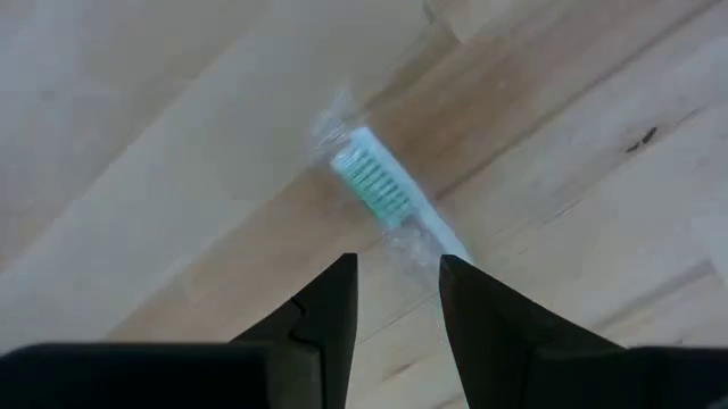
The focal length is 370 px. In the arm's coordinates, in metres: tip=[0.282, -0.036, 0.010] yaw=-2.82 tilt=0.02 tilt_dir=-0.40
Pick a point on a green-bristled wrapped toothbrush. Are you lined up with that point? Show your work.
Green-bristled wrapped toothbrush: pixel (381, 193)
Spot straight below the gripper: (395, 239)
Gap right in the image: about -0.005 m
Gap up in the image: about 0.016 m
Image right, in the arm's axes = (cos(yaw), sin(yaw)) = (cos(-2.82), sin(-2.82)) = (-0.949, -0.316)
Image up, in the arm's axes = (-sin(yaw), cos(yaw)) = (0.316, -0.949)
Move = gap right * image right + gap up * image up = -0.005 * (-0.949, -0.316) + 0.016 * (0.316, -0.949) = (0.010, -0.014) m
Target = tip + move = (0.282, -0.036) + (0.010, -0.014) = (0.292, -0.050) m
Distance to move = sqrt(0.010^2 + (-0.014)^2) = 0.017 m
Lined up (within 0.02 m)? 0.017 < 0.02, so yes
